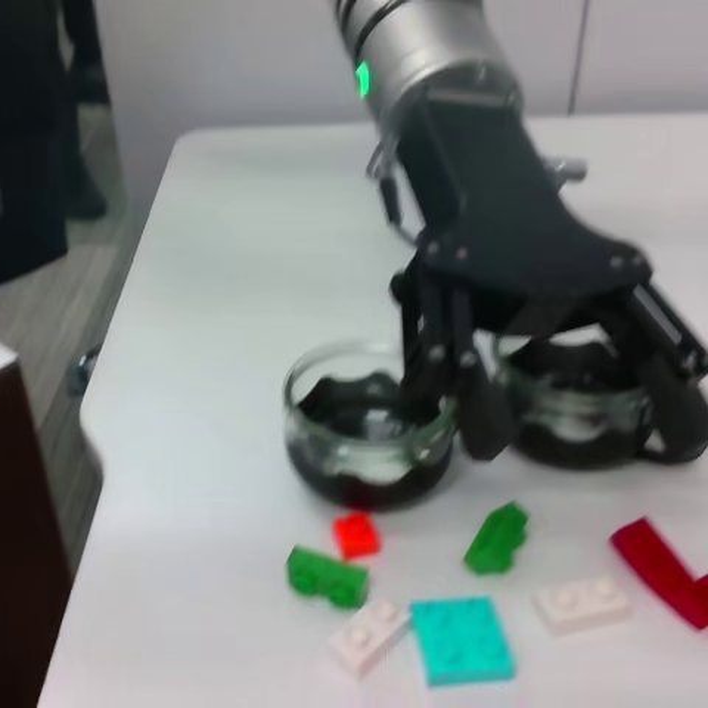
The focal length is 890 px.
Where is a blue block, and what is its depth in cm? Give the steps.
Pixel: (463, 645)
Opposite edges: (421, 644), (505, 637)
Apparent size = √((505 - 421)² + (644 - 637)²) = 84 px
Actual size ≈ 3.0 cm
Depth = focal length × actual size / apparent size = 890 × 3.0 / 84 = 31.8 cm
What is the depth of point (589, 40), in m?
0.730
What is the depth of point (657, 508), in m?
0.381
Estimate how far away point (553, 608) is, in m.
0.342
